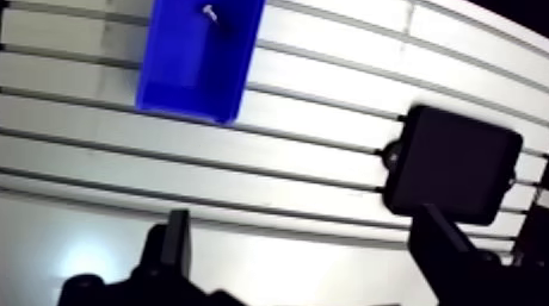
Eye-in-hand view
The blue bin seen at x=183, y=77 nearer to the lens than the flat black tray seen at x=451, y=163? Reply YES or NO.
YES.
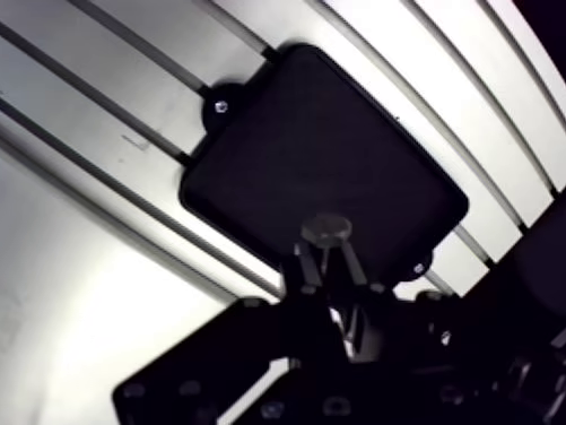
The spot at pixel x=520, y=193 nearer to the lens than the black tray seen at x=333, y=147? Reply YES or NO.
NO.
